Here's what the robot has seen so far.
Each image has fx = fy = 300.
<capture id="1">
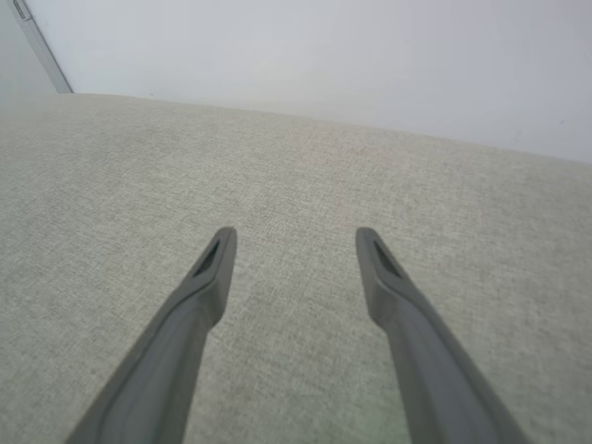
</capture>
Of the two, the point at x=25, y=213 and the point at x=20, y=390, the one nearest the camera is the point at x=20, y=390.
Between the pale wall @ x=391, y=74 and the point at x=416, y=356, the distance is 16 in.
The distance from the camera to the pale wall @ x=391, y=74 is 15 in.
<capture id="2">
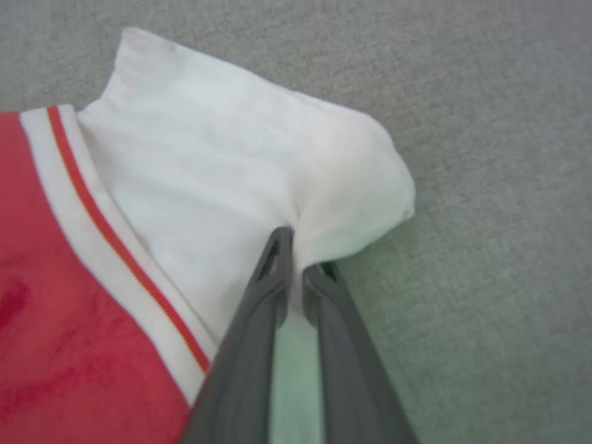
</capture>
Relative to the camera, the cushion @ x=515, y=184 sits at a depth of 4 in.
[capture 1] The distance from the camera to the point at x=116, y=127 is 12 in.
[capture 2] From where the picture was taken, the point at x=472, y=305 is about 4 in away.
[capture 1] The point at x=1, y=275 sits 6 in from the camera.
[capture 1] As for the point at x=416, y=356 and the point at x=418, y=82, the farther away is the point at x=418, y=82.
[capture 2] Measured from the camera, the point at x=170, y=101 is 5 in away.
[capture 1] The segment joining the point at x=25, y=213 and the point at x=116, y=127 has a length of 5 in.
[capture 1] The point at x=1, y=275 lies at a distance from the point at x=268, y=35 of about 16 in.
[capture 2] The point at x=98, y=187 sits 4 in from the camera.
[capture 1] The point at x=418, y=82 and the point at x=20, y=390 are 18 in apart.
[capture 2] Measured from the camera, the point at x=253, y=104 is 5 in away.
